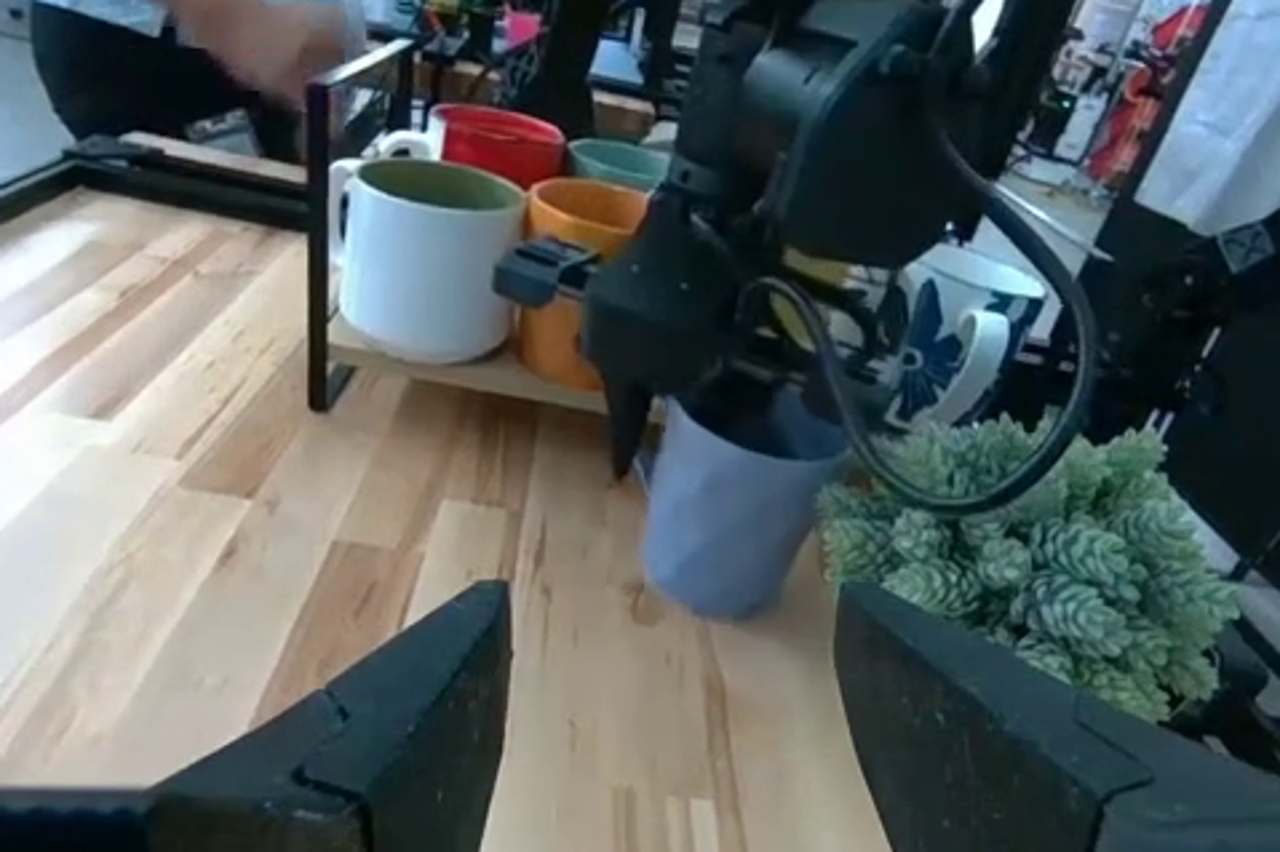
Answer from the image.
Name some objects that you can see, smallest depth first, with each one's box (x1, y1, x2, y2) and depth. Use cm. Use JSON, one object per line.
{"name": "green succulent plant", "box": [820, 419, 1237, 721], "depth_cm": 30.1}
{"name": "white mug", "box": [326, 158, 526, 363], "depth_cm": 44.6}
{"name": "blue floral mug", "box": [885, 246, 1045, 427], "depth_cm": 46.1}

